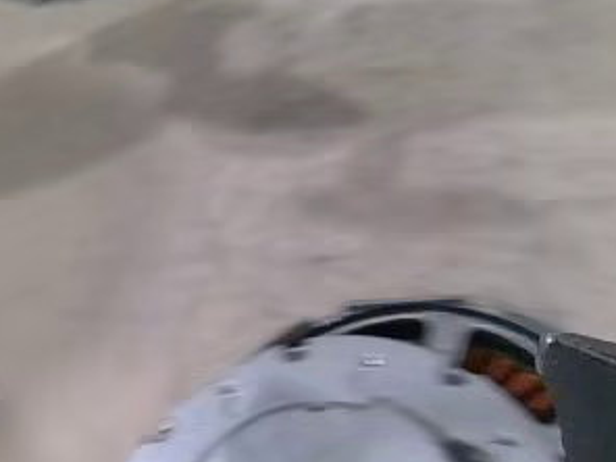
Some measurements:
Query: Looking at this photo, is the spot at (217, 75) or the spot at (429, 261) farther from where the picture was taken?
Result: The spot at (217, 75), it's more distant.
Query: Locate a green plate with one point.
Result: The camera can't see the green plate from here.
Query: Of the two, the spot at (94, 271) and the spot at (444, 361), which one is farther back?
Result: The farther one is the spot at (94, 271).
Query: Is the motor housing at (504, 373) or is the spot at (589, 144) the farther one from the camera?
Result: The spot at (589, 144) is further.
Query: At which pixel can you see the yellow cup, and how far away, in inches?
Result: I don't see the yellow cup anywhere in the frame.
